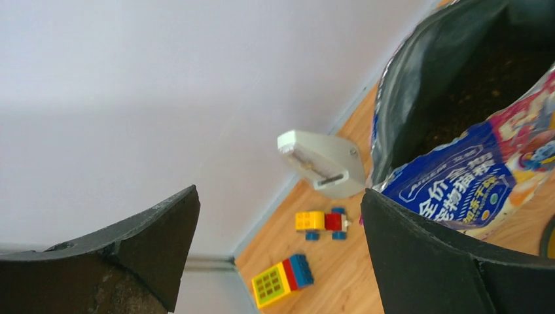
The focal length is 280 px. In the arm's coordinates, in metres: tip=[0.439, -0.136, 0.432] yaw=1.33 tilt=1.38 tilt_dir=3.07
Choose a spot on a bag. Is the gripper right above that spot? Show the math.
Bag: at (430, 87)
Spot straight below the gripper: (457, 255)
Error right in the picture: about 0.060 m (measured in the arm's xy plane; from this camera angle, the point appears left of the landing spot)
Error up in the picture: about 0.129 m
Picture right, in the arm's axes = (cos(yaw), sin(yaw)) = (cos(1.33), sin(1.33)) = (0.238, 0.971)
Picture up, in the arm's axes = (-sin(yaw), cos(yaw)) = (-0.971, 0.238)
Move = error right * picture right + error up * picture up = 0.060 * (0.238, 0.971) + 0.129 * (-0.971, 0.238) = (-0.111, 0.089) m
New position = tip + move = (0.439, -0.136) + (-0.111, 0.089) = (0.328, -0.047) m
Length of the move = sqrt((-0.111)^2 + 0.089^2) = 0.142 m
Lined up (within 0.02 m)? 0.142 >= 0.02, so no
